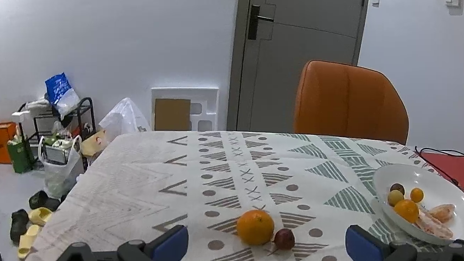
(1) Is it the small orange fruit at (404,208) or the large orange at (254,227) that's farther from the camera?
Solution: small orange fruit
(2) Could you tell me the width of the large orange at (254,227)? In cm, please. Leave out the unit.
Solution: 4.2
(3) Tell me the distance from the camera to the dark red fruit at (283,239). In cm, please. Leave out the unit.
Solution: 28.0
